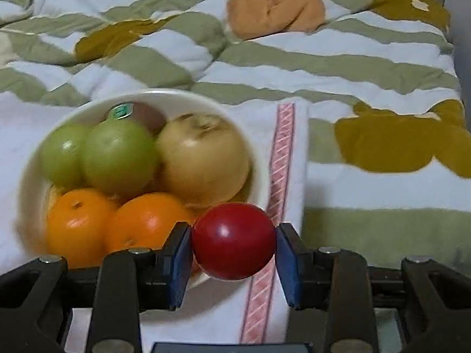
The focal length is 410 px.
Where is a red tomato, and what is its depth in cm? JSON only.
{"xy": [232, 237], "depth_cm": 13.7}
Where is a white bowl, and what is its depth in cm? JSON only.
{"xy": [171, 102], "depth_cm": 36.4}
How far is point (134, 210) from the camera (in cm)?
23.7
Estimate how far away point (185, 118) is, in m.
0.299
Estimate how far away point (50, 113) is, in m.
0.421
